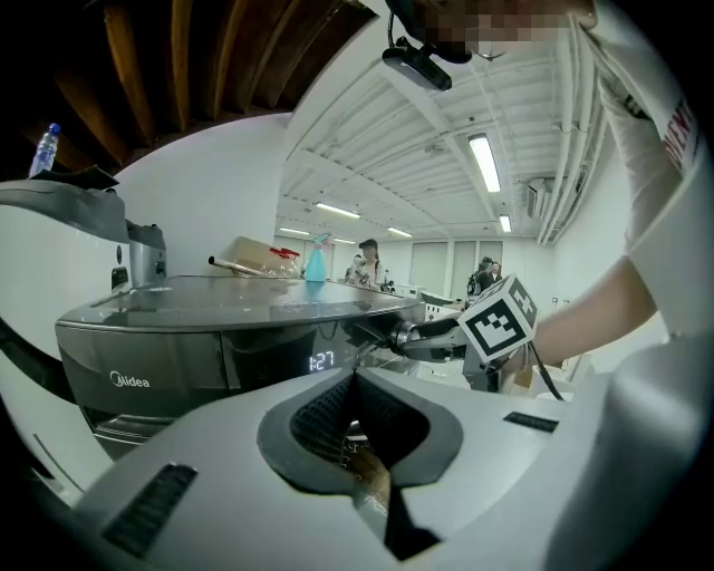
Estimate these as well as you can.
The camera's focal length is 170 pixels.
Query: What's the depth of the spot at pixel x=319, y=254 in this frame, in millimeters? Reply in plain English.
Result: The spot at pixel x=319, y=254 lies at roughly 644 mm from the camera.
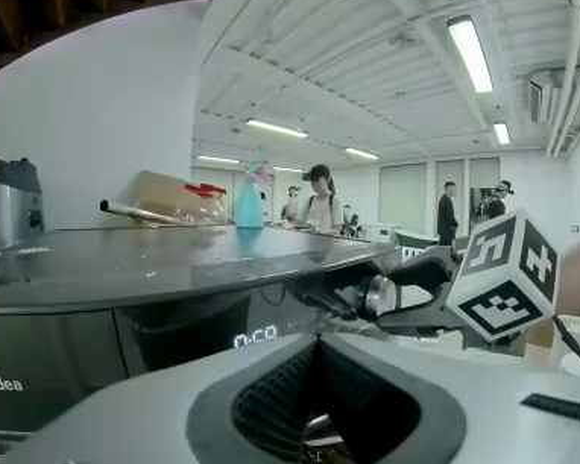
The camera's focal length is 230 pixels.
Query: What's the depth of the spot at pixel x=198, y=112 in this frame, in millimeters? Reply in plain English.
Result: The spot at pixel x=198, y=112 lies at roughly 3666 mm from the camera.
